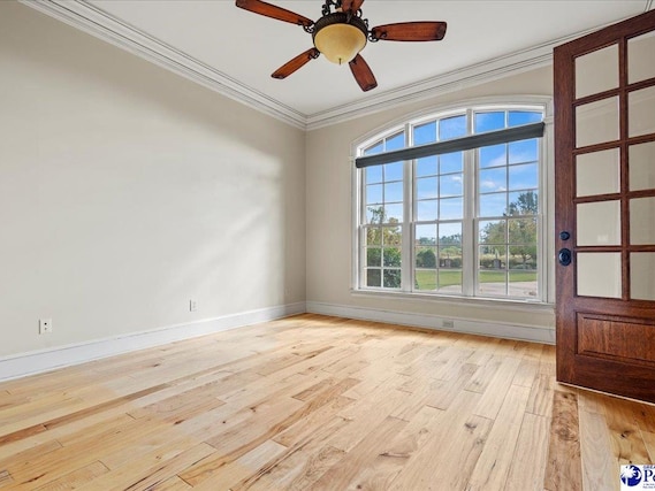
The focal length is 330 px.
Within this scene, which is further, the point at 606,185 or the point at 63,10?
the point at 63,10

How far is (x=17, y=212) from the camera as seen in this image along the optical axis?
8.50 ft

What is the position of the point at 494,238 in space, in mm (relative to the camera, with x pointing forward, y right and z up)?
(3854, 1958, 82)

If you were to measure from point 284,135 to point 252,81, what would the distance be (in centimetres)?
103

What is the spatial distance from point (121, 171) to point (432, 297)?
12.2 feet

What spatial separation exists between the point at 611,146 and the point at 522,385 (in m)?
1.81

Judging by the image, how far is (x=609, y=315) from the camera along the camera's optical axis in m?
2.28

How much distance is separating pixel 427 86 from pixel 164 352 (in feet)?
14.1

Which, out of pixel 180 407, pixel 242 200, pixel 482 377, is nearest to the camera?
pixel 180 407

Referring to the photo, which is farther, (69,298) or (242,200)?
(242,200)

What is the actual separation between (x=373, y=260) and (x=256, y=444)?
342 cm

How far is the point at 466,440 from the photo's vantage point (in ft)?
5.61

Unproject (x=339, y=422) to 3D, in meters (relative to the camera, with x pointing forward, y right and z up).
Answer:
(1.90, 0.07, -1.02)

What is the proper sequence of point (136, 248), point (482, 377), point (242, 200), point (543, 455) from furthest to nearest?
point (242, 200) → point (136, 248) → point (482, 377) → point (543, 455)

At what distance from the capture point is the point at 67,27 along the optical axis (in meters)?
2.86

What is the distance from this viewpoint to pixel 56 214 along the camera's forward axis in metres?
2.79

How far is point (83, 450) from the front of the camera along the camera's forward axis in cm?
165

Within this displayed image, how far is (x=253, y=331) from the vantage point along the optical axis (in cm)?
403

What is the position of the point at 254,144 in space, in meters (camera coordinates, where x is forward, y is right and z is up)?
(4.58, -1.00, 1.41)

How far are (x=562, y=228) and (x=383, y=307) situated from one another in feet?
8.27

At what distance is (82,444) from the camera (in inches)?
66.8

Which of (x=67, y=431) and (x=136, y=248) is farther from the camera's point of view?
(x=136, y=248)

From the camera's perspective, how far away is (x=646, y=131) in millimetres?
2194
